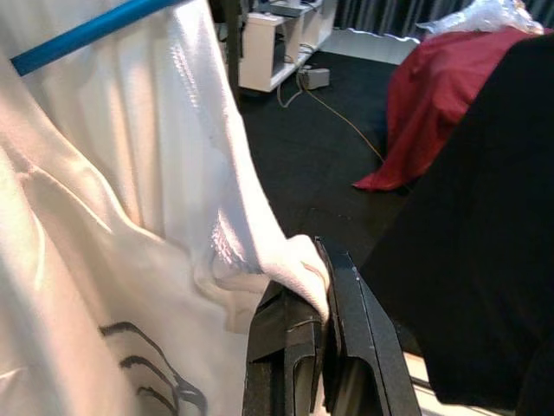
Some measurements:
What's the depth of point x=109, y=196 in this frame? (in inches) 5.0 in
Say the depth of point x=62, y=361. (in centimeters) 13.0 cm
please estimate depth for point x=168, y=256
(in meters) 0.127 m
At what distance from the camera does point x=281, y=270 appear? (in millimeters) 75 mm
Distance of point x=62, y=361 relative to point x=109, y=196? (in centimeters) 6.5 cm
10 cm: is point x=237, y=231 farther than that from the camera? no
